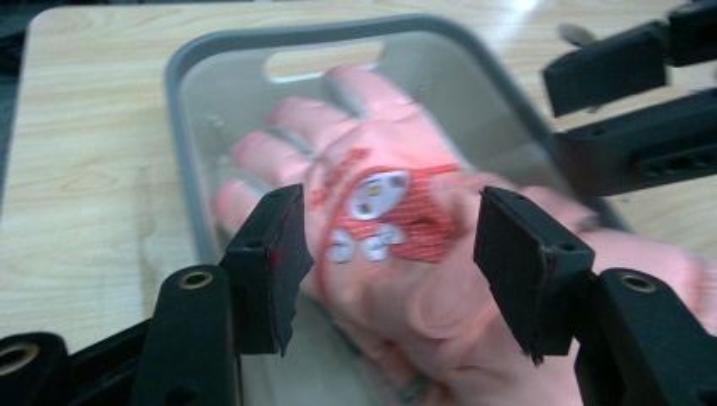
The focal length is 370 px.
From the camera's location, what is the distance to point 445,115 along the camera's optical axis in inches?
11.20

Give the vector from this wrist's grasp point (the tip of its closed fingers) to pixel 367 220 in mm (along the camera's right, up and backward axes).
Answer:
(-6, 1, -32)

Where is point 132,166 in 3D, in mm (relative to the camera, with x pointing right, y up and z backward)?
(-160, 26, -258)

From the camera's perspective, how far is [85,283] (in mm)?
215

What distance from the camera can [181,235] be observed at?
23.9 cm

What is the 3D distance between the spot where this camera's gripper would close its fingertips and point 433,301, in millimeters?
30

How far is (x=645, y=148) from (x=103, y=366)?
127mm

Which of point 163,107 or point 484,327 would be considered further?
point 163,107

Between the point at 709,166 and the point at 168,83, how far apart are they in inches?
8.47

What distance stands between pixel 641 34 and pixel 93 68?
36.2 centimetres

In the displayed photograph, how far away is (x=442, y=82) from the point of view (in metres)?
0.28

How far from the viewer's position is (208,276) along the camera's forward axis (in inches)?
2.74

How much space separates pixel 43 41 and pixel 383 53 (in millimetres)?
283

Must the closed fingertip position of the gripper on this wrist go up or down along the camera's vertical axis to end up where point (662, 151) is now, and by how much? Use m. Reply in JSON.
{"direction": "up", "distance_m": 0.020}

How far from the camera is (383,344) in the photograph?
149 millimetres

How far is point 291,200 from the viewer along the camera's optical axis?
95 mm

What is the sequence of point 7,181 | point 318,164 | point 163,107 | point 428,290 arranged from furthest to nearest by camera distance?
1. point 163,107
2. point 7,181
3. point 318,164
4. point 428,290

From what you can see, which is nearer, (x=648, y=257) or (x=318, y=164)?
(x=648, y=257)

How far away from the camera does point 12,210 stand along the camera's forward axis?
230 millimetres

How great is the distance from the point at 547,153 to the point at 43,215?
12.28 inches

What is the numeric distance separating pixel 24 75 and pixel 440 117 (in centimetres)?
32.5

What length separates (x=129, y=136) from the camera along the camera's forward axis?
27.0 centimetres

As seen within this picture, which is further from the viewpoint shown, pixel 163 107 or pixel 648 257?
pixel 163 107

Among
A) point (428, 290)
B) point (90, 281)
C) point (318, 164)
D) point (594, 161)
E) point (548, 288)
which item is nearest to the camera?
point (548, 288)

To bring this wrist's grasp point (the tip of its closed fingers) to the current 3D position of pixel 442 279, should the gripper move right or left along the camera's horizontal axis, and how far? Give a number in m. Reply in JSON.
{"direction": "right", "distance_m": 0.018}

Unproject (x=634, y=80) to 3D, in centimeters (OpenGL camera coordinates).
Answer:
(10.5, 4.7, -13.8)

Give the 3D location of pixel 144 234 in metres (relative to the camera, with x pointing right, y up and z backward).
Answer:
(-0.138, -0.020, -0.235)
